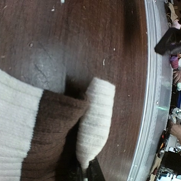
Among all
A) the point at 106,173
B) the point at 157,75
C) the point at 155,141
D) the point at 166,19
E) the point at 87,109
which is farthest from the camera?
the point at 166,19

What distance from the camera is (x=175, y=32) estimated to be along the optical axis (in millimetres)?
142

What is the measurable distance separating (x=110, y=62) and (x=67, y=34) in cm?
5.3

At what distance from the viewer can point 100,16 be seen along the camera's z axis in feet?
0.331

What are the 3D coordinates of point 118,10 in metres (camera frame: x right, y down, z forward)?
(0.034, -0.093, 0.127)

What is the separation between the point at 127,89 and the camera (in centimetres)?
15.3

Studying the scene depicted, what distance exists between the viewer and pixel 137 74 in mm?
174

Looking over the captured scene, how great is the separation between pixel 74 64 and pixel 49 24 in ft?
0.103

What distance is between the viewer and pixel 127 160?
190 mm

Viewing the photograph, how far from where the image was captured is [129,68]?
0.152m

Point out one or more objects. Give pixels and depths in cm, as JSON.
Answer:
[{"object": "silver metal rail", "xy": [149, 94], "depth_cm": 23.3}]

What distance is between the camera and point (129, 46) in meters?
0.148

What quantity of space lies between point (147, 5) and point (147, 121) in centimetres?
25.5

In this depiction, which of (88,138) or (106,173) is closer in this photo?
(88,138)

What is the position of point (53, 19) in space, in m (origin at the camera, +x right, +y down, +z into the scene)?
(-0.022, -0.044, 0.067)

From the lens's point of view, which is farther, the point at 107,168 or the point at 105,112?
the point at 107,168

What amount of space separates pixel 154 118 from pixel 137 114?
0.415ft

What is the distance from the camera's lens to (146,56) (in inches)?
8.18
